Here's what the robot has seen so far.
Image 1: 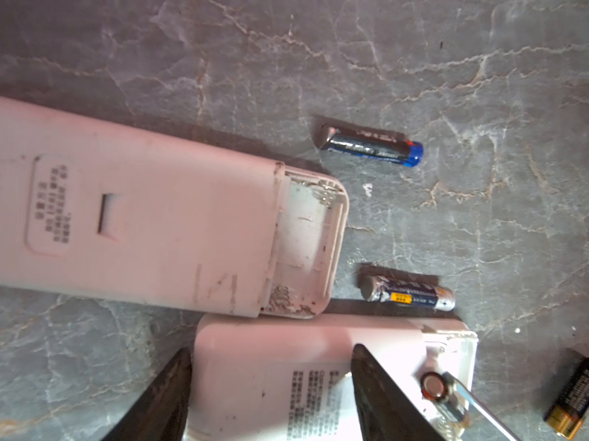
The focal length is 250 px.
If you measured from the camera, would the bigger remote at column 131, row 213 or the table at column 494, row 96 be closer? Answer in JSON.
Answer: {"estimate": "bigger remote"}
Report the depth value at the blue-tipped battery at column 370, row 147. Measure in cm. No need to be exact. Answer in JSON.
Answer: {"estimate_cm": 10}
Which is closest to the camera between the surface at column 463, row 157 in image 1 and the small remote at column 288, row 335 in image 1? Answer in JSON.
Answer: {"estimate": "small remote at column 288, row 335 in image 1"}
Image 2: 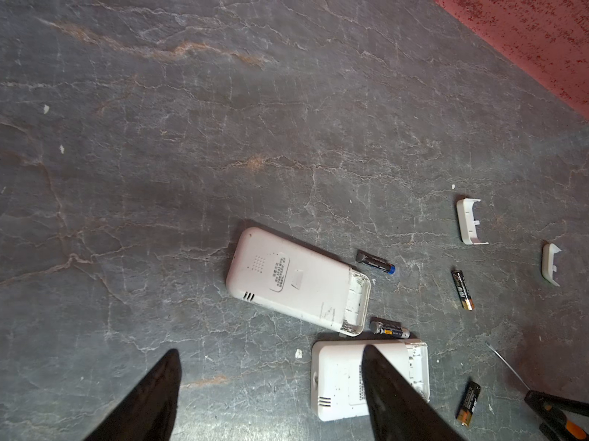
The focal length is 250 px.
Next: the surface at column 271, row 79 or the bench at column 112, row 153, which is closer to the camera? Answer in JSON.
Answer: {"estimate": "bench at column 112, row 153"}
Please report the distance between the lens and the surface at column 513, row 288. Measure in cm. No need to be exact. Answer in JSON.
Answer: {"estimate_cm": 37}
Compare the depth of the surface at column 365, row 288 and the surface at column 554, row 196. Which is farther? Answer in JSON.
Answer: {"estimate": "surface at column 554, row 196"}
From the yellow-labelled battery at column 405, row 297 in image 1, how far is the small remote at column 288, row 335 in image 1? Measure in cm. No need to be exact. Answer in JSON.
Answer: {"estimate_cm": 5}
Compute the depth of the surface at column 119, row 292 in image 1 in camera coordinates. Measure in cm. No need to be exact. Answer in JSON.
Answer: {"estimate_cm": 8}
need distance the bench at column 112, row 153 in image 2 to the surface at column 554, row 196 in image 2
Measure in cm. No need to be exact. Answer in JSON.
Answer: {"estimate_cm": 64}
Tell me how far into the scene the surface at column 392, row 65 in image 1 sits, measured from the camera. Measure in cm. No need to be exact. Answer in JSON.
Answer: {"estimate_cm": 11}
